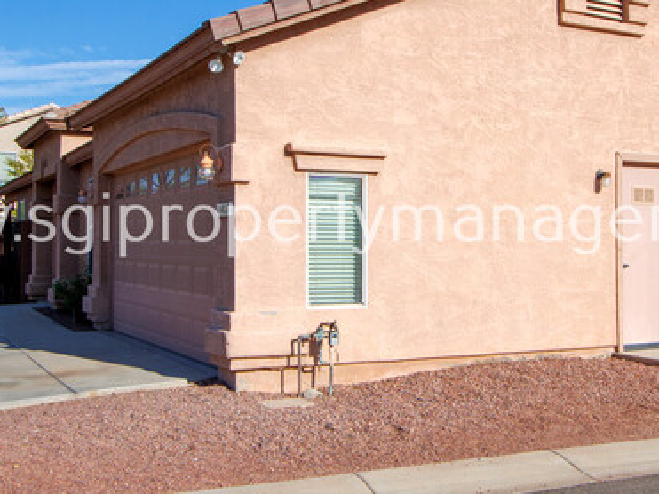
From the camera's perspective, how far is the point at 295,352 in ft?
31.4

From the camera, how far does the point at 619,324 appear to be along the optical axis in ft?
36.6

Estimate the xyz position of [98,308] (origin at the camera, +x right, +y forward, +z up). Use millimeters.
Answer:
(-3679, 14699, -975)

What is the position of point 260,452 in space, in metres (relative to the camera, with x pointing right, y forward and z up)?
(-0.57, 7.61, -1.72)

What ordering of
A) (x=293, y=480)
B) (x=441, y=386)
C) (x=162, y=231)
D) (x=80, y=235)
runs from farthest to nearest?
(x=80, y=235) → (x=162, y=231) → (x=441, y=386) → (x=293, y=480)

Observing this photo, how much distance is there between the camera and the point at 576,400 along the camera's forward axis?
359 inches

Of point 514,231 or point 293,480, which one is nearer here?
point 293,480

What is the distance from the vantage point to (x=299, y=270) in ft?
31.6

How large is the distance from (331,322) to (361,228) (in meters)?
1.11

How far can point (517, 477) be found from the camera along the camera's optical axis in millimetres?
6941

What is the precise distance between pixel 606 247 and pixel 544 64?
2.43 meters

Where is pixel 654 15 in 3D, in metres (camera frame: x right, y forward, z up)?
(4.31, 11.53, 3.08)

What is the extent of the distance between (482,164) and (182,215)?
3.87 metres

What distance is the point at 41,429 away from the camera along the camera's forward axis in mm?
8258

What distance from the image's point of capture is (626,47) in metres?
11.3

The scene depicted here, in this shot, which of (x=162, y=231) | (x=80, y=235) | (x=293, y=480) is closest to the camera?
(x=293, y=480)

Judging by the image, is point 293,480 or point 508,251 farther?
point 508,251

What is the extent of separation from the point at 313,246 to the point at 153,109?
12.2 feet

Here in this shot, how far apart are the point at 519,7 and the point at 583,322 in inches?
155

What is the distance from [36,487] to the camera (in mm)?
6834

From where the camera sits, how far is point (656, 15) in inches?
454

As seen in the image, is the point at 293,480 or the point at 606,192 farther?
the point at 606,192

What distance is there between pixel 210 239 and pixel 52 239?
9.40m
